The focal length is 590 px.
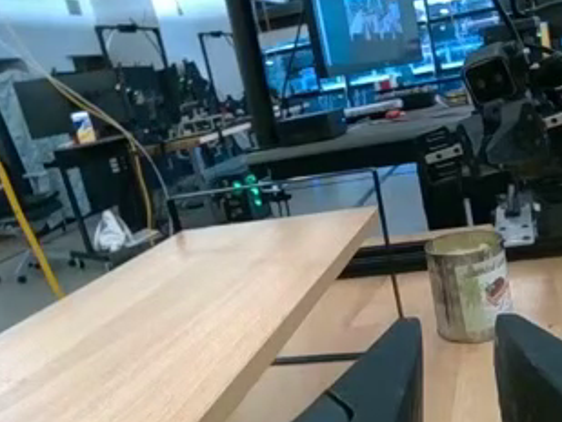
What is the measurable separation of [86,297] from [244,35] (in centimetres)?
81.7

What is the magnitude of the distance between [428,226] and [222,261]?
71.5 cm

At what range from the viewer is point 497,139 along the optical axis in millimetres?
504

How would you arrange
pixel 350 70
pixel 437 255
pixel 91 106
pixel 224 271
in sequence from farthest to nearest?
pixel 91 106 > pixel 350 70 > pixel 437 255 > pixel 224 271

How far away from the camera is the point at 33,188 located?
5299 mm

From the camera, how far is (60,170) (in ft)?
15.893

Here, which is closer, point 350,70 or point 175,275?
point 175,275

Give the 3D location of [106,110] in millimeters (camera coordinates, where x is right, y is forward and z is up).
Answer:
(-1317, 4948, 778)

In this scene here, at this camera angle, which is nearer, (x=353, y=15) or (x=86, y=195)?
(x=353, y=15)

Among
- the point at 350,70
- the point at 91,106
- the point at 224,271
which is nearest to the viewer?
the point at 224,271

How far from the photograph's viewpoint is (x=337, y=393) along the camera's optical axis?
0.073m

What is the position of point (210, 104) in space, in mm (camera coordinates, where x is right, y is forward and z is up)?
(-570, 5230, 895)

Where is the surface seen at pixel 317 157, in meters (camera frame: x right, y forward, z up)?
(0.071, 1.113, 0.100)

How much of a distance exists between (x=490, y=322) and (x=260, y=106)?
76.6 cm

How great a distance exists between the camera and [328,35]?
1.050 m

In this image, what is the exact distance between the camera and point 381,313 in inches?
25.14

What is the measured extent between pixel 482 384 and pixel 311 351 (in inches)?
7.66

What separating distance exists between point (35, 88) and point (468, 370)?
4.972m

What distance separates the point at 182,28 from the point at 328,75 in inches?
176.13

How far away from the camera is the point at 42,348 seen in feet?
1.140

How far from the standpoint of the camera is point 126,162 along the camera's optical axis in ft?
16.389

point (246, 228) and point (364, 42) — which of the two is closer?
point (246, 228)

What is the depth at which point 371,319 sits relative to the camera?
2.065ft
